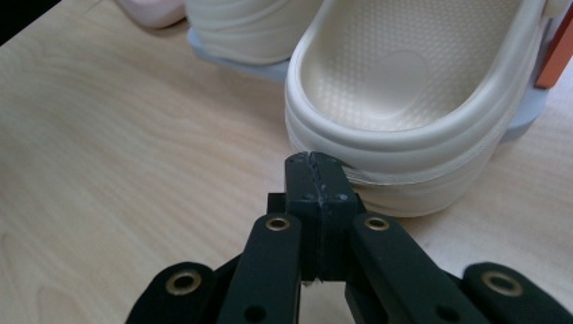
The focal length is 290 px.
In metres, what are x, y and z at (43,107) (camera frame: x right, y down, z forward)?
(-0.214, -0.048, 0.258)

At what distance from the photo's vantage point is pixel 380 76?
0.13m

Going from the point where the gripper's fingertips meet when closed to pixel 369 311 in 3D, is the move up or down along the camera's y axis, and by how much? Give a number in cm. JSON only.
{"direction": "down", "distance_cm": 2.7}

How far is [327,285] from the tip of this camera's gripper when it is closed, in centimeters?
4.7

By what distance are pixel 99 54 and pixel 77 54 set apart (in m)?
0.03

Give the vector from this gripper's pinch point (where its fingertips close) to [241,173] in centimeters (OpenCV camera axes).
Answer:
(-3.5, 0.0, 5.9)

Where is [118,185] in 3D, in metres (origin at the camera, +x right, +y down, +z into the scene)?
(-0.109, 0.016, 0.190)

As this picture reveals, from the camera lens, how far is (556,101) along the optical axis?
5.80 inches

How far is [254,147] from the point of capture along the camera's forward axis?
0.18 metres

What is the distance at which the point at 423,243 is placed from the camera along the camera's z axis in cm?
12.9

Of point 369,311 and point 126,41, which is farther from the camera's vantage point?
point 126,41

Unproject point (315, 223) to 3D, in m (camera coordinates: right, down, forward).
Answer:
(0.008, 0.016, 0.077)

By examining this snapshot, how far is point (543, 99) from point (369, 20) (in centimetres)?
8.9

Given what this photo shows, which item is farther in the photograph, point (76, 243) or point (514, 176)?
point (76, 243)

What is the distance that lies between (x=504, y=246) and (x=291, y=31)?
0.509 ft

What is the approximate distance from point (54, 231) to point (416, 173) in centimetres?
21.2

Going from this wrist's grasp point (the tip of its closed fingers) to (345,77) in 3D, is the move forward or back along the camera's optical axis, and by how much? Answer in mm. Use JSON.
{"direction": "forward", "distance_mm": 23}

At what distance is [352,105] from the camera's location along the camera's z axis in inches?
5.20

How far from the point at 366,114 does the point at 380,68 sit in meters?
0.02

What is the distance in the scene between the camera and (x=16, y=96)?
277 mm

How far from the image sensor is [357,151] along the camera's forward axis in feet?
0.30

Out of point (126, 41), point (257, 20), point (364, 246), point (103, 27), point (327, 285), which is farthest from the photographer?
point (103, 27)

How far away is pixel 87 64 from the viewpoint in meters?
0.28

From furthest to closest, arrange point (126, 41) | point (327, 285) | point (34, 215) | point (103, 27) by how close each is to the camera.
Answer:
point (103, 27), point (126, 41), point (34, 215), point (327, 285)

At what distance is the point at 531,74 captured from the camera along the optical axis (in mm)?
143

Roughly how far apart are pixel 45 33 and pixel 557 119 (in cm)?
46.7

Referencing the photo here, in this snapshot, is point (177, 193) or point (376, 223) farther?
point (177, 193)
